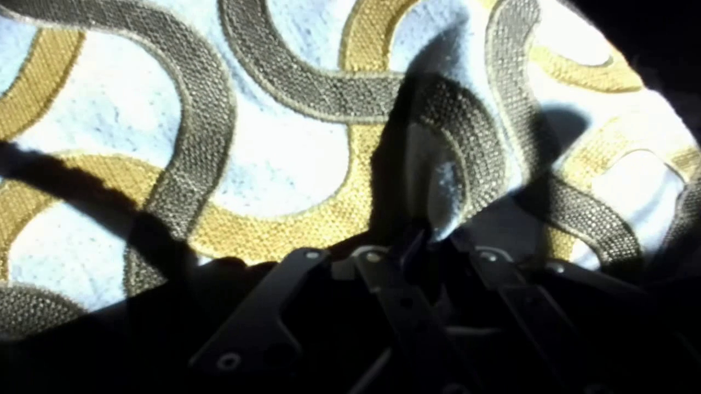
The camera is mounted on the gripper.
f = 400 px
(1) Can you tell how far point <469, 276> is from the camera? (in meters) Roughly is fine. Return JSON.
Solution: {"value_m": 0.12}
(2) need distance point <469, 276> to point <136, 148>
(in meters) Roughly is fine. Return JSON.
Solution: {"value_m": 0.13}
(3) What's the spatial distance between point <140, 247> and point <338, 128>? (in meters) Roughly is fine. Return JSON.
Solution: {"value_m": 0.08}
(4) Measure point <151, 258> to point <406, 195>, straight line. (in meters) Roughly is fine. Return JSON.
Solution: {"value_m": 0.10}
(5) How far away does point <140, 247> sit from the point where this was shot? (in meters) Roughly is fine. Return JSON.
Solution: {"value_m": 0.15}
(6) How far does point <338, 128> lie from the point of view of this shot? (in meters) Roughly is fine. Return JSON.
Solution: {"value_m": 0.15}
